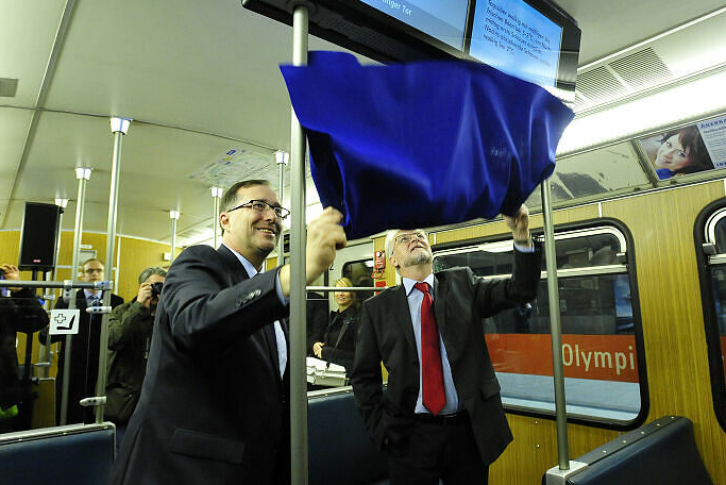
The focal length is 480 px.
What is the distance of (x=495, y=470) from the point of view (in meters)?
3.77

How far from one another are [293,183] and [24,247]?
3581mm

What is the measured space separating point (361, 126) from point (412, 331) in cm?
177

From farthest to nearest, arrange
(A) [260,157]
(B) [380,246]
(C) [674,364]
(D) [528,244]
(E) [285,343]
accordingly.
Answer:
(B) [380,246] > (A) [260,157] > (C) [674,364] > (D) [528,244] > (E) [285,343]

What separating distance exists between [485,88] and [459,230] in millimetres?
2907

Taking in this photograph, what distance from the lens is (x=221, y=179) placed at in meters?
4.63

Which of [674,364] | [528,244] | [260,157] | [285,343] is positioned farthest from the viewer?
[260,157]

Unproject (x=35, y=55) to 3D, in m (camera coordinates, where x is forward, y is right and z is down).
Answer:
(2.60, -1.68, -0.97)

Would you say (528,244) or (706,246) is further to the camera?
(706,246)

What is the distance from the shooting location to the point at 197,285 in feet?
4.81

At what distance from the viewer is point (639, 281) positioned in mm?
3127

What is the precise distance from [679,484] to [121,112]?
386 cm

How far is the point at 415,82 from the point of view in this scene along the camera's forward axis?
3.99ft

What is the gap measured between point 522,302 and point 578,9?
56.0 inches

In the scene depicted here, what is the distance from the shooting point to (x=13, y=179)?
5032 mm

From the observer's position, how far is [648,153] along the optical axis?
9.58 feet

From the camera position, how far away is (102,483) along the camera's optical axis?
2.49 m

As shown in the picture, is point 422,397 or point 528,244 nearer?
point 528,244

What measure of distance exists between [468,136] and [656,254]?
2453 millimetres

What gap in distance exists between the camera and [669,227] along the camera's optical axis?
2998 millimetres

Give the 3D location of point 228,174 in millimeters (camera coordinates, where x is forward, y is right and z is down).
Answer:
(4506, -1222, -623)

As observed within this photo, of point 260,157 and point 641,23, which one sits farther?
point 260,157

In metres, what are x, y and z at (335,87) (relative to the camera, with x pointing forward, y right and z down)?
(1.07, -0.06, -0.34)
